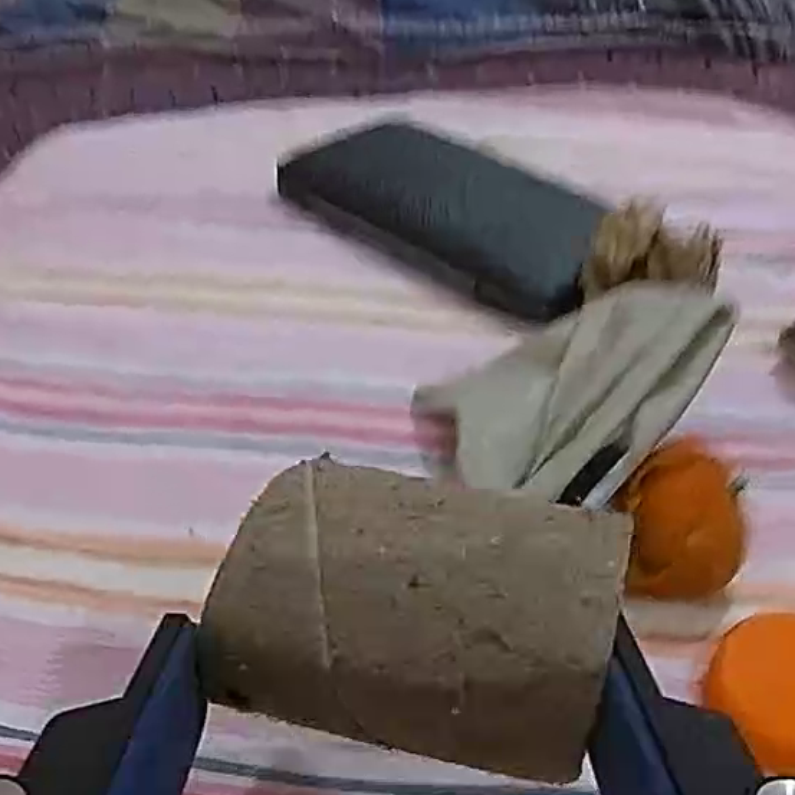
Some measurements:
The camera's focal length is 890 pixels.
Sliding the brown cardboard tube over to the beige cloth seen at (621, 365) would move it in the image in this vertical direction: up.
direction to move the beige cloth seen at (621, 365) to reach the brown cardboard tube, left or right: left
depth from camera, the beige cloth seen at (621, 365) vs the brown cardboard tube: farther
